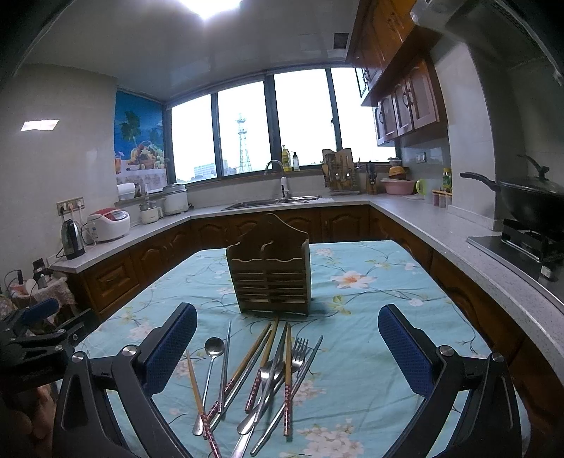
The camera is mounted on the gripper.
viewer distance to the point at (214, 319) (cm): 38.6
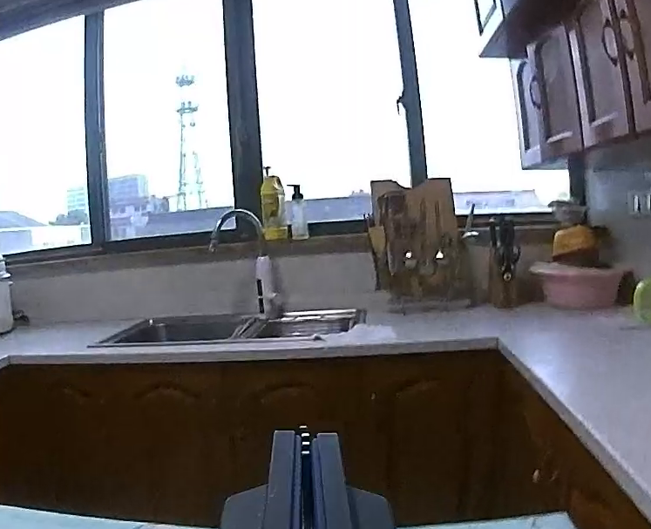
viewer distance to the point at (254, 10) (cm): 185.4
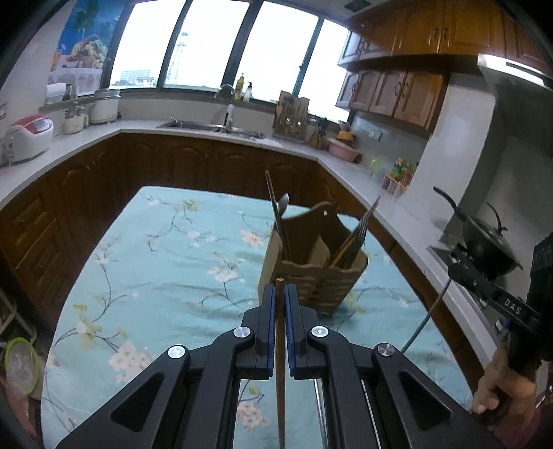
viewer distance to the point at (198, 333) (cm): 30.1
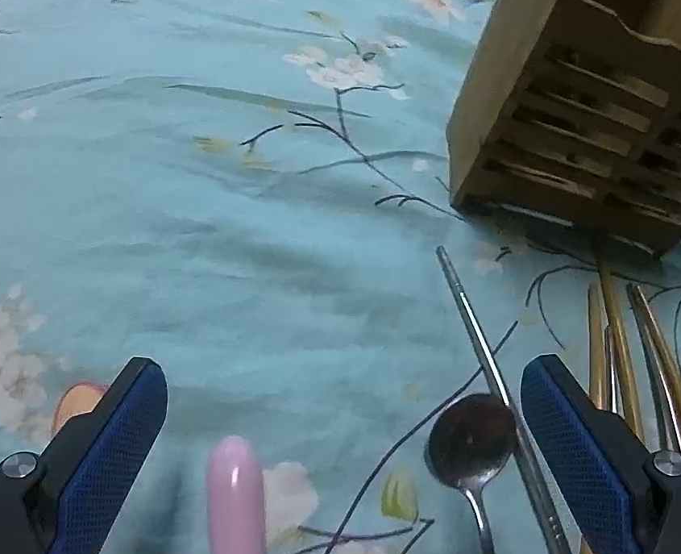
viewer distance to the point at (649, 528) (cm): 6.3
